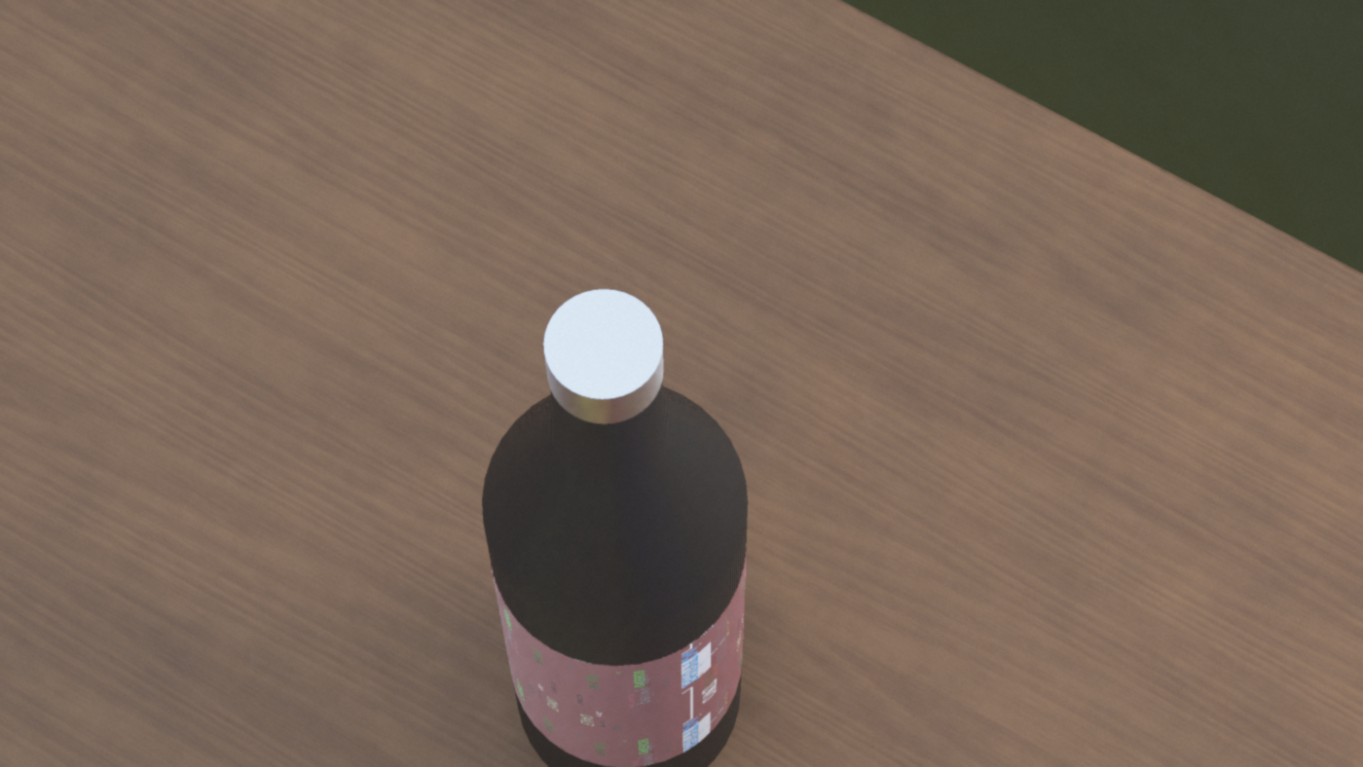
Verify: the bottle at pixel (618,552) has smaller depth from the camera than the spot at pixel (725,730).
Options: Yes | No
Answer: Yes
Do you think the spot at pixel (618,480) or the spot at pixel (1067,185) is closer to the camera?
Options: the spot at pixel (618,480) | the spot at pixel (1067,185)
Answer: the spot at pixel (618,480)
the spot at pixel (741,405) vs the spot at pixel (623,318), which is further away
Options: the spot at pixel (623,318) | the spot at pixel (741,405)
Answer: the spot at pixel (741,405)
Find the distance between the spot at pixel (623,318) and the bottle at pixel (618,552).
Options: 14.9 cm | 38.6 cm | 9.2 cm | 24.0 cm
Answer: 9.2 cm
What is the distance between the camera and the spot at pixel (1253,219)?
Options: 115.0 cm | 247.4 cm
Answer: 115.0 cm
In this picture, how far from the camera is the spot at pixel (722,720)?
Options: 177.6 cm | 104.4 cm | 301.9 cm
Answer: 104.4 cm
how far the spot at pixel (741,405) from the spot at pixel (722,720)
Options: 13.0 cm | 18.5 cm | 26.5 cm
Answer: 13.0 cm
